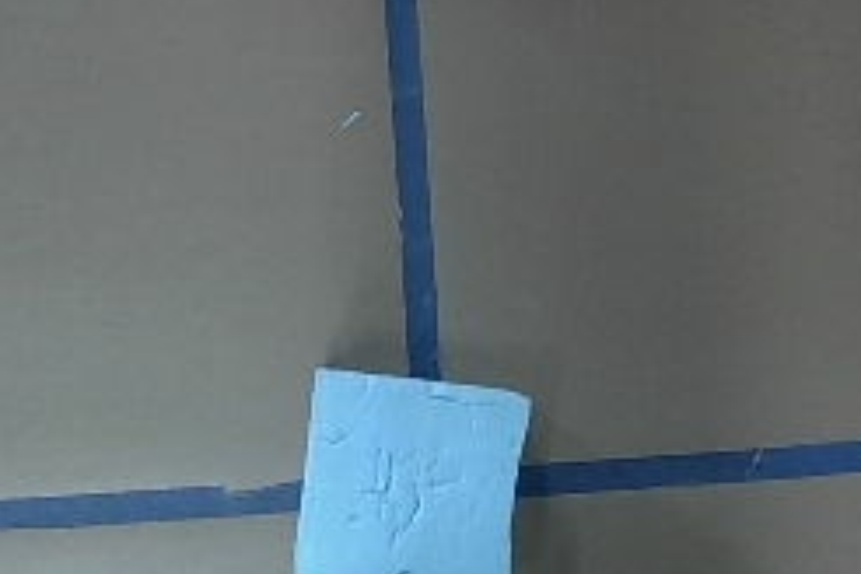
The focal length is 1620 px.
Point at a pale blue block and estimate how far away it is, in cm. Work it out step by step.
Position in the image: (414, 456)
Edges: (307, 479), (512, 502)
Size in the image = sqrt((512 - 307)**2 + (502 - 479)**2) = 206 px
True size ~ 5.8 cm
Depth = focal length * true size / size in the image = 1620 * 5.8 / 206 = 45.6 cm
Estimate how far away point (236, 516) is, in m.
0.519
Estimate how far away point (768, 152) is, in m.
0.507
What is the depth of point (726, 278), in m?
0.510
